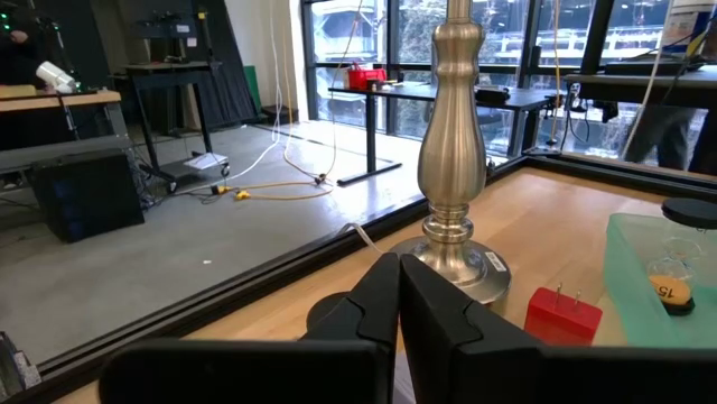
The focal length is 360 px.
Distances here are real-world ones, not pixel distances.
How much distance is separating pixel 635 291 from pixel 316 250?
1.006 ft

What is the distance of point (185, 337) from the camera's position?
323 mm

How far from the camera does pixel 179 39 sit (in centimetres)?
285.7

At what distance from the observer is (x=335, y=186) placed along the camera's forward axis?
3.03m

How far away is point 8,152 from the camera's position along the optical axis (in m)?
2.05

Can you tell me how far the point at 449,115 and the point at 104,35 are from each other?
4002 millimetres

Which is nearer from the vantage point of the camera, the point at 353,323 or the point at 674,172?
the point at 353,323

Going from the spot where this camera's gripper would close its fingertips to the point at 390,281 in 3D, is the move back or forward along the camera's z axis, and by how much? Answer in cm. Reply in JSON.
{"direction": "back", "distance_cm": 2.5}

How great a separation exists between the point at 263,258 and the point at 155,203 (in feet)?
4.27

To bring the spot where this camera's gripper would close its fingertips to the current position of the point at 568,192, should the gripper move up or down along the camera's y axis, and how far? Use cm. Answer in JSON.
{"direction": "up", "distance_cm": 4.2}

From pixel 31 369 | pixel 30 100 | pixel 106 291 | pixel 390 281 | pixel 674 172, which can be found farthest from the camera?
pixel 30 100

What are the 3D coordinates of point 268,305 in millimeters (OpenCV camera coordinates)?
(-93, 100, 361)

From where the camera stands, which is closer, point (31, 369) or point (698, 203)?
point (31, 369)

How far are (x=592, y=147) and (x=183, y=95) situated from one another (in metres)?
3.73

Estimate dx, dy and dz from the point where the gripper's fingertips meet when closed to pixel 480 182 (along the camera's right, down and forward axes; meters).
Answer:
(0.090, -0.039, 0.198)

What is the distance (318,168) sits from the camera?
3469 millimetres

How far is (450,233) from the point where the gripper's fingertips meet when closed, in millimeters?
227

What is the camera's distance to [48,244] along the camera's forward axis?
222.9cm

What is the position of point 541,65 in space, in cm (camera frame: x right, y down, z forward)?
(159.8, -124.3, 319.8)

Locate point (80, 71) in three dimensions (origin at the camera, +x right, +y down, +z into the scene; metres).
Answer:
(-2.213, -1.055, 2.816)

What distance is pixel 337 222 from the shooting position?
7.943 feet

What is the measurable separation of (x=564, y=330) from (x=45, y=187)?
2.68m

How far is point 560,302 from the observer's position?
0.901 ft

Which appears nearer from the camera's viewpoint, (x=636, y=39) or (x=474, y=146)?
(x=474, y=146)

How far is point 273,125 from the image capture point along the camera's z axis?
5053mm

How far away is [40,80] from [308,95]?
118.65 inches

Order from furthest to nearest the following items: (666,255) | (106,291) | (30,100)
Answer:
(30,100) > (106,291) > (666,255)
